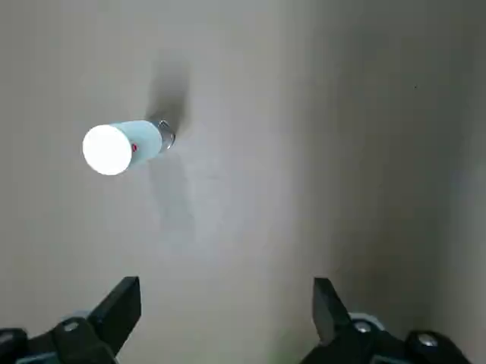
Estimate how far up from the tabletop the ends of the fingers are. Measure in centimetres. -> The tool tip's height over the tabletop is 37.2 cm.
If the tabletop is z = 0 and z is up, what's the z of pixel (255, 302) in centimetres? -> Measured up from the tabletop, pixel (255, 302) is at 0.0 cm.
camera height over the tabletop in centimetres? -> The lens's height over the tabletop is 51.0 cm.
